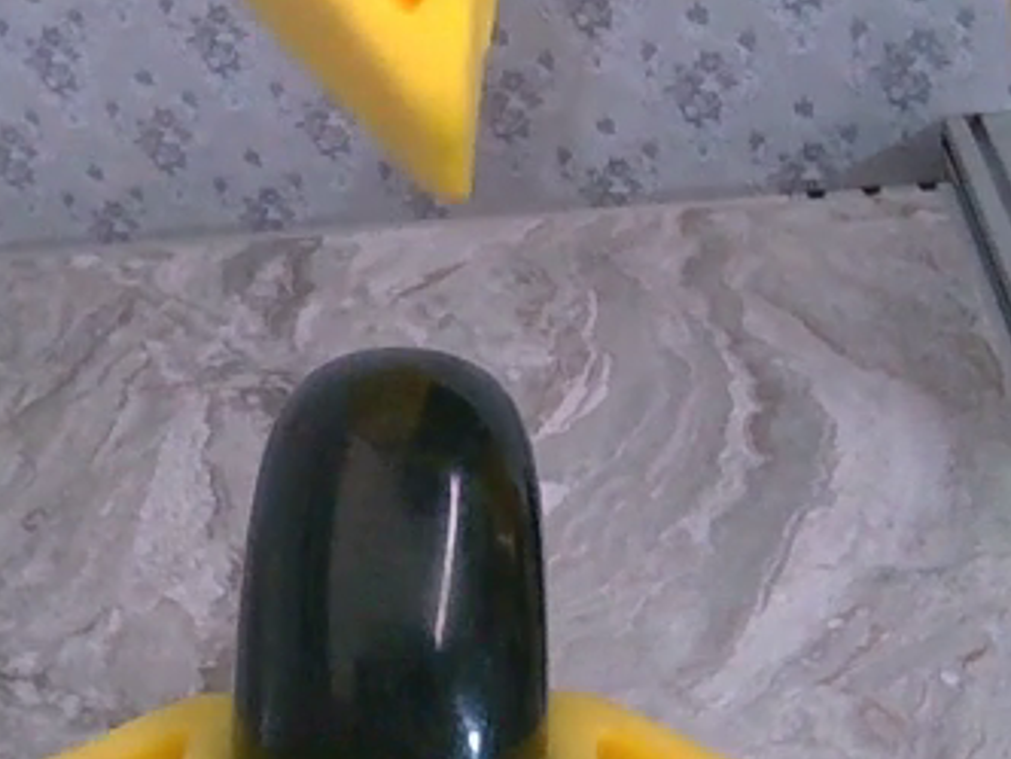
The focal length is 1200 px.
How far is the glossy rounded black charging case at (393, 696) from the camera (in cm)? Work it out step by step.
True size ≈ 1.9 cm
Edge pixels: (236, 696), (543, 696)
Size in the image = 543 − 236 = 307 px
Depth = focal length × true size ÷ size in the image = 1200 × 1.9 ÷ 307 = 7.4 cm
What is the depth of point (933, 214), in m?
0.62
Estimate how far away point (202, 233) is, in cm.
83.7
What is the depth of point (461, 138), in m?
0.09
